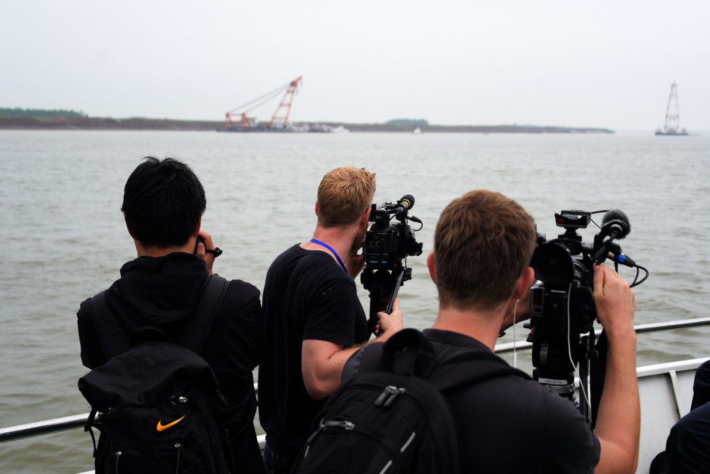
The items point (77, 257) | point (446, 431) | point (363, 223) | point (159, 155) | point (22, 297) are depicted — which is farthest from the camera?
point (159, 155)

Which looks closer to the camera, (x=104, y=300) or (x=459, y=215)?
(x=459, y=215)

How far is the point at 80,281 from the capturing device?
1234 cm

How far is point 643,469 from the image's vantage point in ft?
10.9

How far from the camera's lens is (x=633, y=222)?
19.0 metres

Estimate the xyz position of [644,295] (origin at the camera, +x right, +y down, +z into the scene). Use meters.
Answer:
(5.30, 1.08, 11.47)

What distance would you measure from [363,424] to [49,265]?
14014 millimetres

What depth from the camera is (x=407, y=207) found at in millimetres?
2732

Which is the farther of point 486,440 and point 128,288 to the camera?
point 128,288

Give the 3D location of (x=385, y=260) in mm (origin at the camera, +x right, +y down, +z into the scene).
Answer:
(125, 96, 2586)

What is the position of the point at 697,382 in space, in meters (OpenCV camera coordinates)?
(1.33, 0.56, 2.44)

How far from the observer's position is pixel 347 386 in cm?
132

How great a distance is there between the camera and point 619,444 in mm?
1411

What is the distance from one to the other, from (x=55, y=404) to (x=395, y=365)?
7021mm

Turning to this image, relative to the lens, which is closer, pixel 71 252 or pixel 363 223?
pixel 363 223

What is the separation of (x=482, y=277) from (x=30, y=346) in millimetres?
9136

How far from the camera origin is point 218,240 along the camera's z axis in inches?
629

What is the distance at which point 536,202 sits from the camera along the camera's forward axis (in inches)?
901

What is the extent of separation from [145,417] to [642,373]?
2793 millimetres

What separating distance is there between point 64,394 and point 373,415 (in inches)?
284

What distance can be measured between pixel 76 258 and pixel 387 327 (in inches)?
541

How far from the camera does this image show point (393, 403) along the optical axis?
1213 mm

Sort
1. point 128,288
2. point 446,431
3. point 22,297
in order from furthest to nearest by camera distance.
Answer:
point 22,297 → point 128,288 → point 446,431
